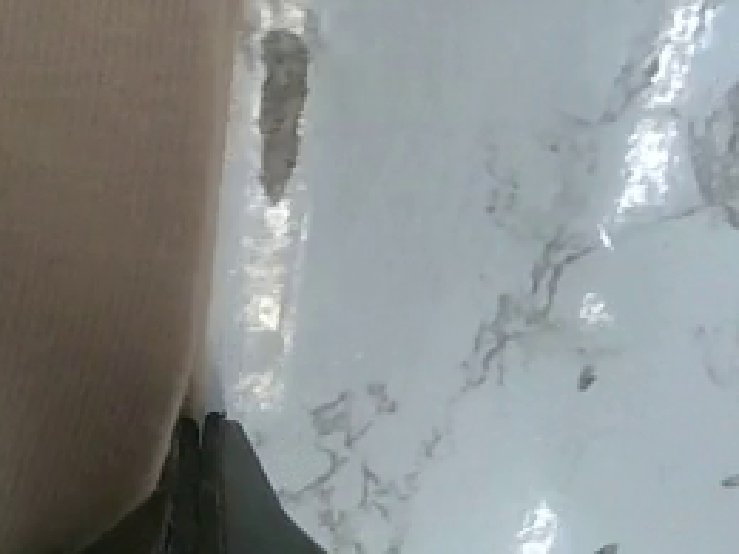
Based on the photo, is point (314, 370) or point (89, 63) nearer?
point (89, 63)

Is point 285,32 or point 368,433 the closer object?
point 285,32

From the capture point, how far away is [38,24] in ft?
0.35

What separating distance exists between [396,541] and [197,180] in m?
0.08

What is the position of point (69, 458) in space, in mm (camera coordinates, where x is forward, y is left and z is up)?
(126, 35, -21)

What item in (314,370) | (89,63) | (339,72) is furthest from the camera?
(314,370)

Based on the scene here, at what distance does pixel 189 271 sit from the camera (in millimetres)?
124

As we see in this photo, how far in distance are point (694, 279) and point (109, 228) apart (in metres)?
0.09

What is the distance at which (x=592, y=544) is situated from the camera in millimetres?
186

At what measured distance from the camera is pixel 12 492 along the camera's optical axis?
0.13 m

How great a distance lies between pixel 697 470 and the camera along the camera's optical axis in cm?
18.4

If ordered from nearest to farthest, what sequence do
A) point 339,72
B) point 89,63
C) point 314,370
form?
point 89,63
point 339,72
point 314,370

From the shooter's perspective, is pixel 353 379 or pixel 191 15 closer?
pixel 191 15

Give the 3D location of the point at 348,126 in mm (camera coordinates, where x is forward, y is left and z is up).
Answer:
(134, 3, 18)

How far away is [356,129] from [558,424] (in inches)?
2.38

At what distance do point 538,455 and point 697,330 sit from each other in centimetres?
2.9

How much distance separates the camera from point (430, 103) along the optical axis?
13.6 centimetres

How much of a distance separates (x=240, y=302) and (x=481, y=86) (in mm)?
40

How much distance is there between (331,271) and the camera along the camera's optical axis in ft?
0.47

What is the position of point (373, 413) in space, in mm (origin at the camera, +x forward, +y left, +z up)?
(158, 0, -19)

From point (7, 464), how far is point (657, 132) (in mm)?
91

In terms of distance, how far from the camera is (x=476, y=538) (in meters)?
0.18

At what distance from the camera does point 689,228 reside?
0.16 metres
